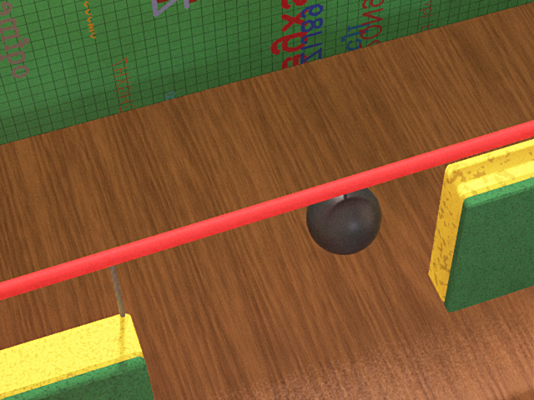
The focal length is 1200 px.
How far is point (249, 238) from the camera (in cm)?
74.9
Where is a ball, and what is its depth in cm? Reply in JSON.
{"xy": [345, 222], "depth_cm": 54.2}
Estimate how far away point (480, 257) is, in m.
0.584
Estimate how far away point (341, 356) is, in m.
0.699
